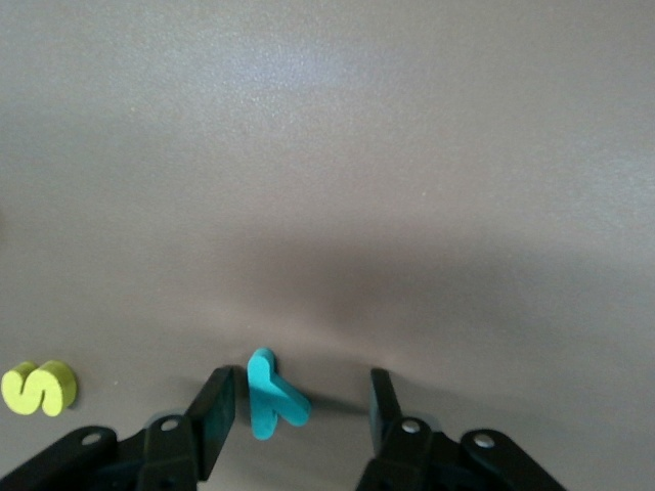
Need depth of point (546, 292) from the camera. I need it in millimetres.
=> 145 mm
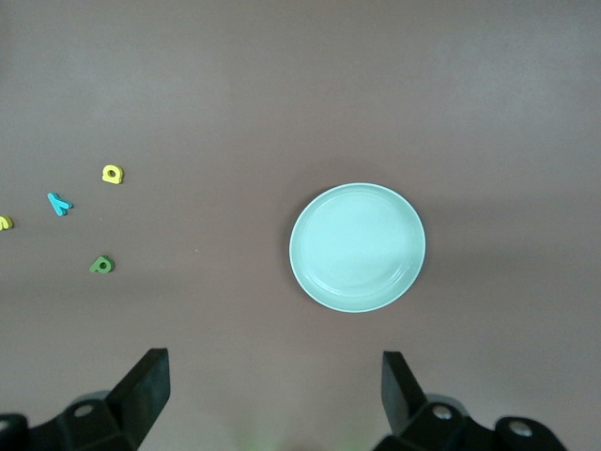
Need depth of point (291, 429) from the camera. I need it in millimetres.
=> 633 mm
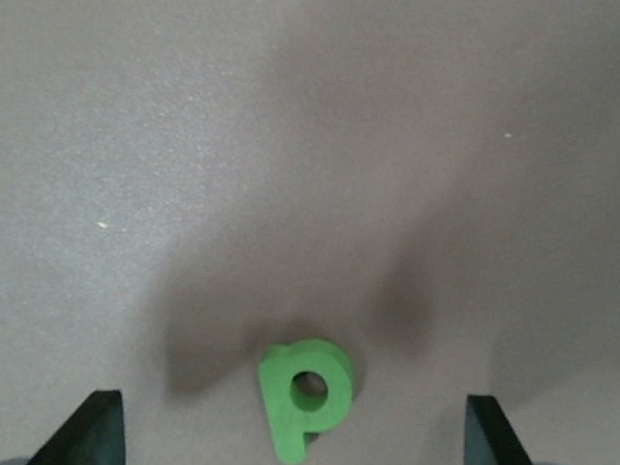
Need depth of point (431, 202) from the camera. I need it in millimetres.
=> 151 mm
